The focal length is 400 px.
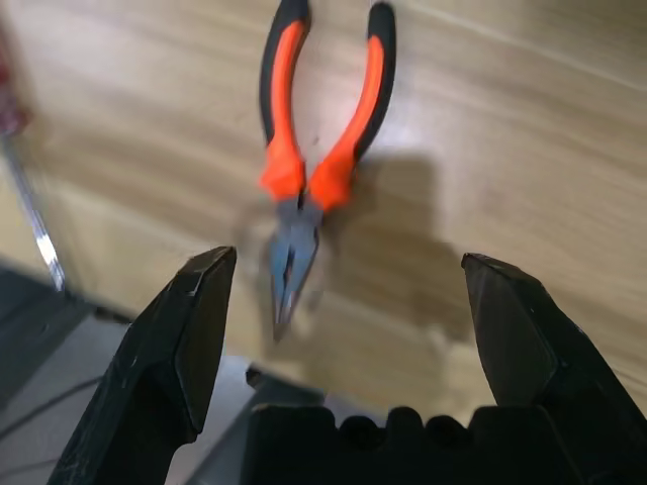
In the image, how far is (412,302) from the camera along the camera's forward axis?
0.635ft

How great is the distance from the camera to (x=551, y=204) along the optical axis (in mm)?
178

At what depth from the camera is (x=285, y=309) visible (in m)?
0.203

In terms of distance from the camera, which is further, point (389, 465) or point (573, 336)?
point (573, 336)

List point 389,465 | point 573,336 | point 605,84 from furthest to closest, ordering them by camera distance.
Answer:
point 605,84 → point 573,336 → point 389,465

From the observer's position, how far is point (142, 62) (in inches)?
7.71

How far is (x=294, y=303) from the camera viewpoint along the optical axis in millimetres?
202

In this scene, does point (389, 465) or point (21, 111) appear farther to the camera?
point (21, 111)

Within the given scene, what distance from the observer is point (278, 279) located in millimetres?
196

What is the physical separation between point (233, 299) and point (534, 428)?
0.165 meters

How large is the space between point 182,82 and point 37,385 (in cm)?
36.2

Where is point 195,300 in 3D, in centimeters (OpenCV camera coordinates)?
(-2.8, 1.3, 9.4)

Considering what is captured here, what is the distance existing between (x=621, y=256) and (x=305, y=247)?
0.143 meters

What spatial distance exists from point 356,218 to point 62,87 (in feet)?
0.541

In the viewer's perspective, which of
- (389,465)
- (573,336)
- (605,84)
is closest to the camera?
(389,465)

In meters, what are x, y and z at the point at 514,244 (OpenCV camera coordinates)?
(0.092, -0.001, 0.183)

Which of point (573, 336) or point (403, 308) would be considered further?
point (403, 308)

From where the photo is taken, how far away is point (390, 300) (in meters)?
0.195

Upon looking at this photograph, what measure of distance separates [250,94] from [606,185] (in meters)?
0.167

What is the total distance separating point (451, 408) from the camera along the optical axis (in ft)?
0.654

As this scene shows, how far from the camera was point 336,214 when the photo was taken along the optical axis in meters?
0.193

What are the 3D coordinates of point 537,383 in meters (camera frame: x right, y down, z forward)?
(0.046, 0.029, 0.083)

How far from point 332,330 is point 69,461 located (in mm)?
147
